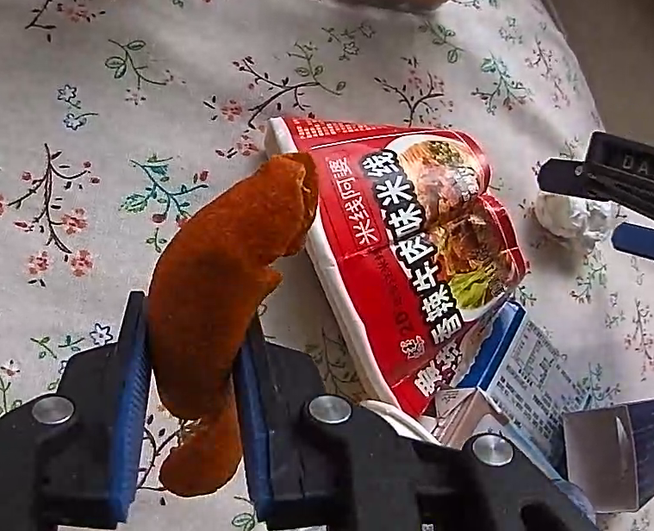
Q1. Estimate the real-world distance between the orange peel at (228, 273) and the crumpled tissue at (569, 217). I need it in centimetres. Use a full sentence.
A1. Going straight from the orange peel at (228, 273) to the crumpled tissue at (569, 217) covers 26.8 cm.

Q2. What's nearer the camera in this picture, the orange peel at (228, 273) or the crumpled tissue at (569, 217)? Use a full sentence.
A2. Between the orange peel at (228, 273) and the crumpled tissue at (569, 217), the one closer to the camera is the orange peel.

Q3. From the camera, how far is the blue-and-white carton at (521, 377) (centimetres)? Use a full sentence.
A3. From where the picture was taken, the blue-and-white carton at (521, 377) is about 26.5 cm away.

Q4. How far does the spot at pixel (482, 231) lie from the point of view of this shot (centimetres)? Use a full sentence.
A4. From the lens, the spot at pixel (482, 231) is about 22.0 cm away.

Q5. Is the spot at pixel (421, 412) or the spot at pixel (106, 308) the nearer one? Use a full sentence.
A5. In the depth comparison of the spot at pixel (421, 412) and the spot at pixel (106, 308), the closer one is the spot at pixel (106, 308).

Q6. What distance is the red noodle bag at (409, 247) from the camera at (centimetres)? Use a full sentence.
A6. The red noodle bag at (409, 247) sits 21.2 cm from the camera.

